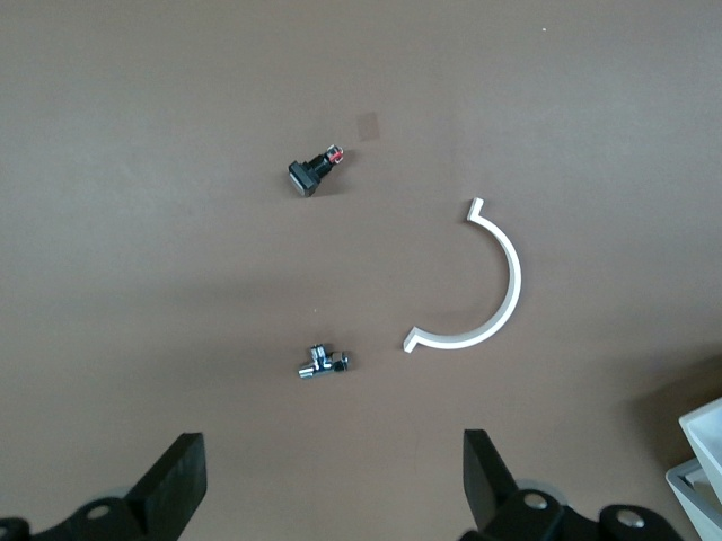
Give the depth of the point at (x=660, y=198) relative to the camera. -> ~19.3in.
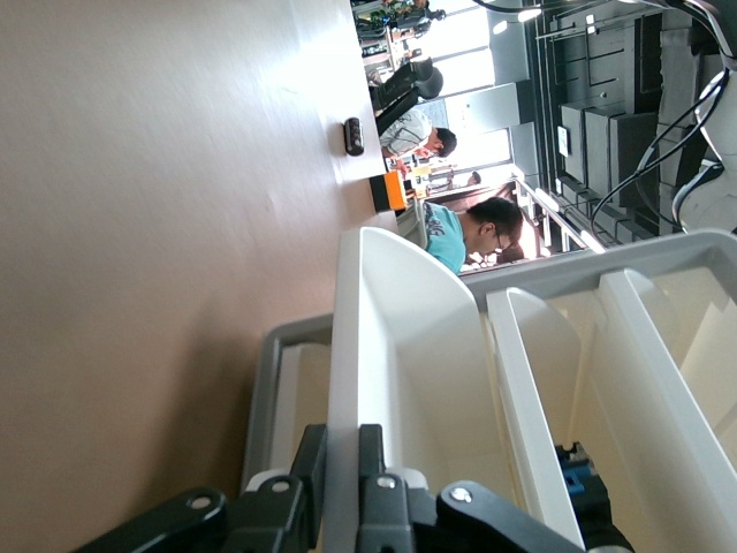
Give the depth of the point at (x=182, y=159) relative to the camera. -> ~9.4in.
